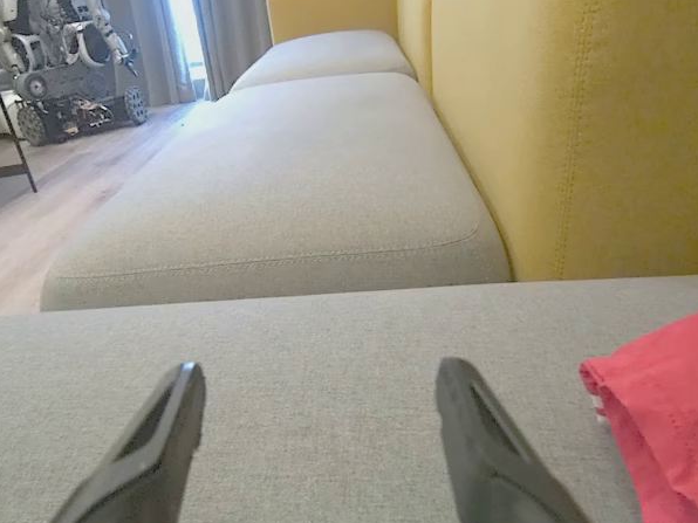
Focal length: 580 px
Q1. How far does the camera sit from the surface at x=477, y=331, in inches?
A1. 15.3 in

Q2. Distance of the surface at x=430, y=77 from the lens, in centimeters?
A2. 155.3 cm

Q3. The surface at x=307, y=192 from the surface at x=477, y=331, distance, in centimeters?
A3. 40.9 cm

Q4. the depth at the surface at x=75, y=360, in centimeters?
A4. 40.2 cm

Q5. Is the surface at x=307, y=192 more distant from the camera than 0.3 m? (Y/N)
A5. Y

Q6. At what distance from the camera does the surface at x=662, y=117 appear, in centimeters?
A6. 52.4 cm

